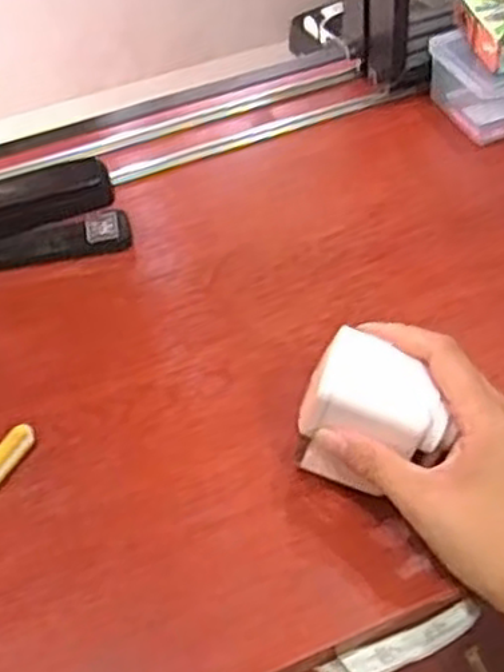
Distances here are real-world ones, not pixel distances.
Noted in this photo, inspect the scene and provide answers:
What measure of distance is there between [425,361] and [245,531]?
13.8 cm

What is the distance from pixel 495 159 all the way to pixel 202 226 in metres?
0.236

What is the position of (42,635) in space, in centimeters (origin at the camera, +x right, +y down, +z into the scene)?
(-10.9, 15.6, 47.6)

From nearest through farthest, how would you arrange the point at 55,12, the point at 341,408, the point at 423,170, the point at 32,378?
1. the point at 341,408
2. the point at 32,378
3. the point at 423,170
4. the point at 55,12

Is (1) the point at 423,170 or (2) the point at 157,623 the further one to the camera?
(1) the point at 423,170

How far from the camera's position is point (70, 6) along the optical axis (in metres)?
2.010

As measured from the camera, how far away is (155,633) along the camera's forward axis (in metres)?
0.470

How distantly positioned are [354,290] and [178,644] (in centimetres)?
26.1

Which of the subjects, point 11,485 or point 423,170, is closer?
point 11,485

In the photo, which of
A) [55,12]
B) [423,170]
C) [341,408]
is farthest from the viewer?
[55,12]

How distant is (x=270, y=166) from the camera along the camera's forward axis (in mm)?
708

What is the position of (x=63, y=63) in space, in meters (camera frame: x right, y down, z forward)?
(-0.442, -0.642, 2.073)

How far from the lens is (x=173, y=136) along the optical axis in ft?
2.482

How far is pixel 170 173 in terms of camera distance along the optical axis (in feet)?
2.377

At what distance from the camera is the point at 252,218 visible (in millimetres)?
668

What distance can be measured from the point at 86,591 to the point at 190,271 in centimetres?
23.7

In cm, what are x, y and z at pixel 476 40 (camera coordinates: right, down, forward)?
(17.3, -22.8, 67.3)

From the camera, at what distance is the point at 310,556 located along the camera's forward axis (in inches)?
19.18

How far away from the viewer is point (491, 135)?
697mm

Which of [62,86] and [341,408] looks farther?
[62,86]

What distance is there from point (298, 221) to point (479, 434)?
0.886ft

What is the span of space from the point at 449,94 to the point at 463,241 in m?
0.153

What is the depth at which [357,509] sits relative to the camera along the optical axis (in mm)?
500
